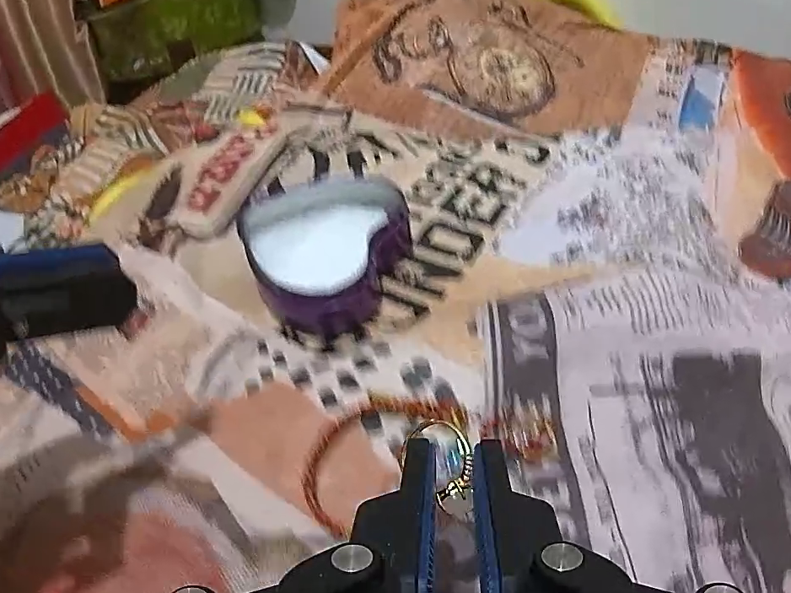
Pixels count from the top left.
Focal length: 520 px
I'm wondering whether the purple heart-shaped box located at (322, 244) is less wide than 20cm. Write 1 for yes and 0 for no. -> 1
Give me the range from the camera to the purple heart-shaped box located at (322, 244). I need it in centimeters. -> The depth of the purple heart-shaped box located at (322, 244) is 29.4cm.
